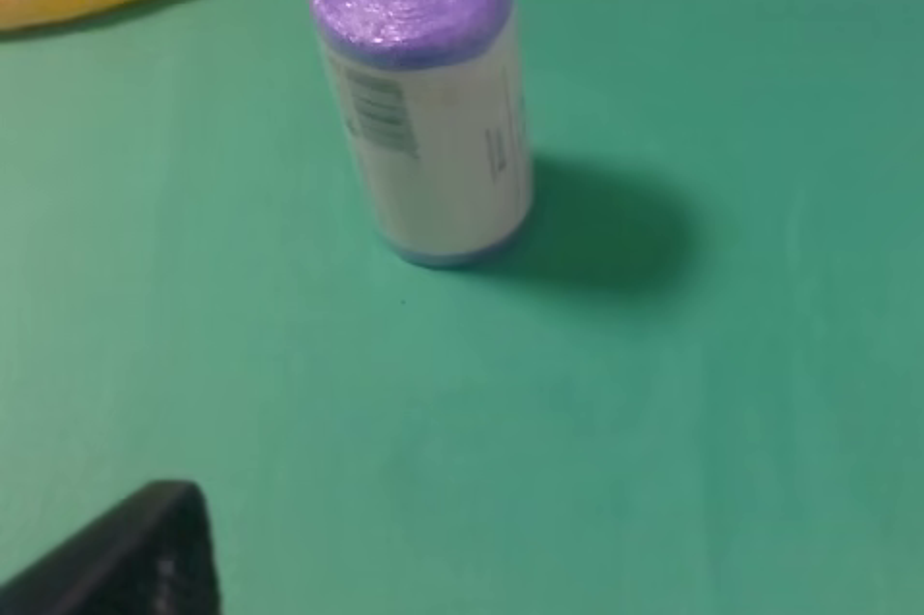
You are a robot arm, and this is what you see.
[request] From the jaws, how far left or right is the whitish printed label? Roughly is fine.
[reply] 0.07 meters to the left
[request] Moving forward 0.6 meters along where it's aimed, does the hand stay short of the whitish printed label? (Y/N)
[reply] N
